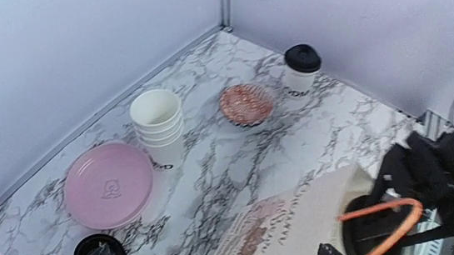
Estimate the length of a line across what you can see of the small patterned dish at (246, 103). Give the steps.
True size ≈ 11.8 cm
Opposite edges: (220, 105), (272, 105)
Apparent size = 272 - 220 = 52 px
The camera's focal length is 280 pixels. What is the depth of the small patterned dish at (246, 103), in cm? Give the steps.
Distance = focal length · true size / apparent size = 280 · 11.8 / 52 = 63.5 cm
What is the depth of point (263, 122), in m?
0.645
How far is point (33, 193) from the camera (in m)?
0.542
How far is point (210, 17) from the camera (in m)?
0.900
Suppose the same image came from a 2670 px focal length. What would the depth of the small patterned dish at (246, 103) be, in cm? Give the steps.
Distance = focal length · true size / apparent size = 2670 · 11.8 / 52 = 605.9 cm
